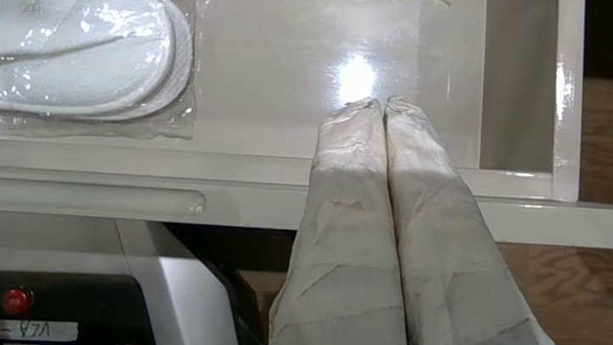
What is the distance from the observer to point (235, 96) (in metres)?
0.445

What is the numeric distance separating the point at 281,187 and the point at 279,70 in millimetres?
216

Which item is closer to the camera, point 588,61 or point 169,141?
point 169,141

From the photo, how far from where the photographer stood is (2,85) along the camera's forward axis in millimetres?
416

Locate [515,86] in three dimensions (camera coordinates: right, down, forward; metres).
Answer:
(0.140, -0.057, 0.355)

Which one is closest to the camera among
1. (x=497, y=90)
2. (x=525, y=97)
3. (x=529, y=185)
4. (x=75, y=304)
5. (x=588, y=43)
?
(x=529, y=185)

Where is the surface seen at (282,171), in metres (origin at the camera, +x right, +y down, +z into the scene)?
(-0.012, 0.000, 0.292)

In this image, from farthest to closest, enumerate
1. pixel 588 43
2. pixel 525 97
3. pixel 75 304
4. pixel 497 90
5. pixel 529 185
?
pixel 588 43
pixel 75 304
pixel 497 90
pixel 525 97
pixel 529 185

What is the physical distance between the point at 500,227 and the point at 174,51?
0.284m

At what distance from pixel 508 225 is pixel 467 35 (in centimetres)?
24.2

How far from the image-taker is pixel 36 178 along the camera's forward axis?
25.2cm

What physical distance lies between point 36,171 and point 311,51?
242 millimetres

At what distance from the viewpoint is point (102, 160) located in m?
0.290

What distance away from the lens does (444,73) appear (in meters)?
0.437

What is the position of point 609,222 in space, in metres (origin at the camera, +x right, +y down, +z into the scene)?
(0.136, 0.023, 0.238)

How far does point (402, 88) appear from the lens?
0.439 metres

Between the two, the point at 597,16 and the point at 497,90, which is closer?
the point at 497,90

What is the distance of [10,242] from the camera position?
0.592 metres

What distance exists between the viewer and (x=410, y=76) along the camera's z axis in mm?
439

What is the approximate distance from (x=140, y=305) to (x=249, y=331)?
123 mm

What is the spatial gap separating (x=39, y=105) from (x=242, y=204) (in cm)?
25.3

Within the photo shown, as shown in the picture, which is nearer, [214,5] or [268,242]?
[214,5]

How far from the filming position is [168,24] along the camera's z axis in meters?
0.416
